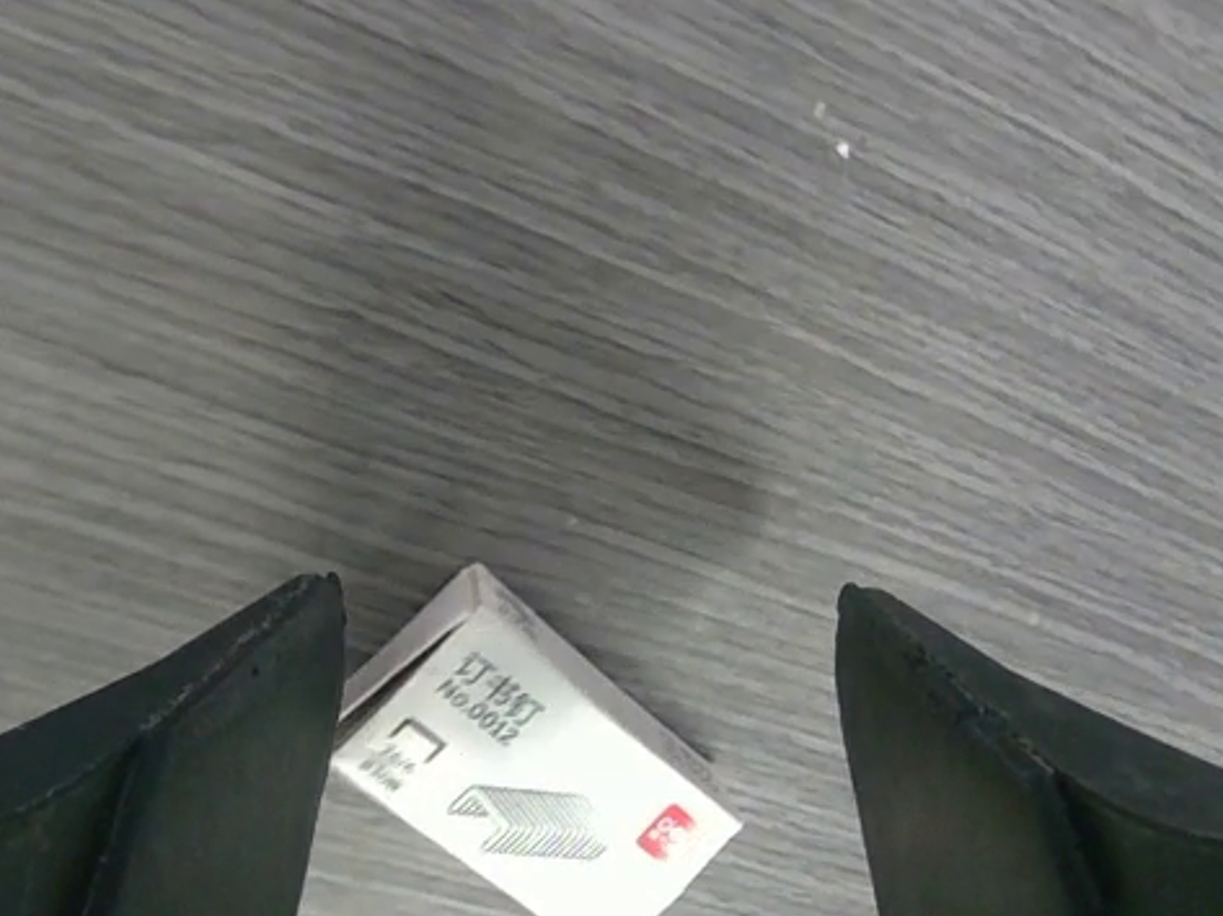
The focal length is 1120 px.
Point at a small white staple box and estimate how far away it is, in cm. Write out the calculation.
Location: (502, 749)
Opposite edges: (455, 855), (607, 682)
Span in the image = √((607 − 455)² + (855 − 682)²) = 230 px
Real span ≈ 3.2 cm
Depth = focal length × real span ÷ span in the image = 1120 × 3.2 ÷ 230 = 15.6 cm
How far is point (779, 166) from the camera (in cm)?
15.2
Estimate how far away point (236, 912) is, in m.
0.11
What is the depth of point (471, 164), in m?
0.14
